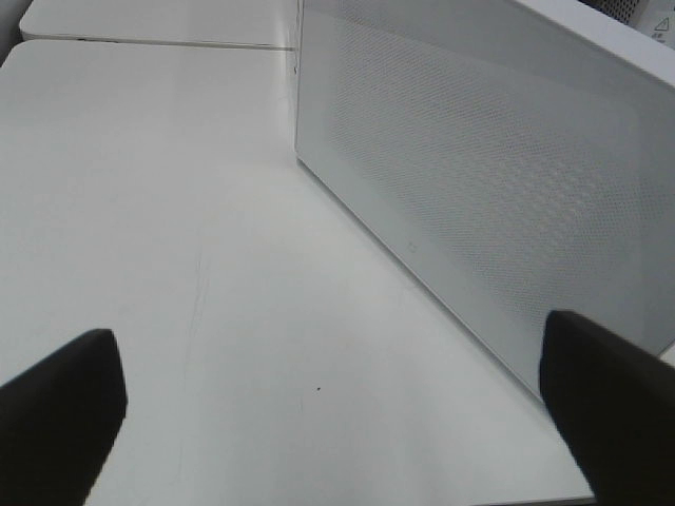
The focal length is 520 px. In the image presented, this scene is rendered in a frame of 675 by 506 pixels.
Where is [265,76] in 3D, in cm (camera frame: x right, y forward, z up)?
(-8.5, 63.0, 18.5)

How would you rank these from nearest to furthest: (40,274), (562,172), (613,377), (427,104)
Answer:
(613,377), (562,172), (427,104), (40,274)

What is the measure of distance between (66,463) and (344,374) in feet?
0.970

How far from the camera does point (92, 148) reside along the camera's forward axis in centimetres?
53.2

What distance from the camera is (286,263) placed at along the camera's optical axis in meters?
0.446

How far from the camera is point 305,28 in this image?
409 mm

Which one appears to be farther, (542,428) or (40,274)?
(40,274)

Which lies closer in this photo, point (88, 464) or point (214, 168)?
point (88, 464)

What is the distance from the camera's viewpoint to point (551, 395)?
0.118 metres

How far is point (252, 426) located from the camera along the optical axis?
13.90 inches

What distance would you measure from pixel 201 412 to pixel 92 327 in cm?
11.3

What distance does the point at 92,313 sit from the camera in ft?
1.328

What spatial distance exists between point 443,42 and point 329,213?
216 mm

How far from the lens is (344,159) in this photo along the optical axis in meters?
0.450

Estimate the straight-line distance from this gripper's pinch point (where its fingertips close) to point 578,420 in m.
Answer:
0.052

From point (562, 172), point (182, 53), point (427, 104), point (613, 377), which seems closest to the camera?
point (613, 377)

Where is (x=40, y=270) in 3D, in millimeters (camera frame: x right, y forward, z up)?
(-241, 429, -33)

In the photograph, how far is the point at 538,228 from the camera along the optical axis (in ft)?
0.999

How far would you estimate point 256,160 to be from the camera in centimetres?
53.0

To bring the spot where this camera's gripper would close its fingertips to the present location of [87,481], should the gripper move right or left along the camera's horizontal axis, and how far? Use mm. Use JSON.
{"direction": "left", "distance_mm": 49}

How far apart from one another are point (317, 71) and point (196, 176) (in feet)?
0.554

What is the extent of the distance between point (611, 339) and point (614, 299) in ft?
0.673

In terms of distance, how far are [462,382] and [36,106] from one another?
521 millimetres

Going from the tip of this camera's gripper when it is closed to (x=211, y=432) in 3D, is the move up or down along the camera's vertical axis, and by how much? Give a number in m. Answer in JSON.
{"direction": "down", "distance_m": 0.103}

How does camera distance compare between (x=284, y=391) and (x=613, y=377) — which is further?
(x=284, y=391)

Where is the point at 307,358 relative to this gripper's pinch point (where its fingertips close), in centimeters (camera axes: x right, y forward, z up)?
(-2.1, 26.7, -6.4)

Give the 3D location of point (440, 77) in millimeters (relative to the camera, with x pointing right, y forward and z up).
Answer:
(64, 317, 93)
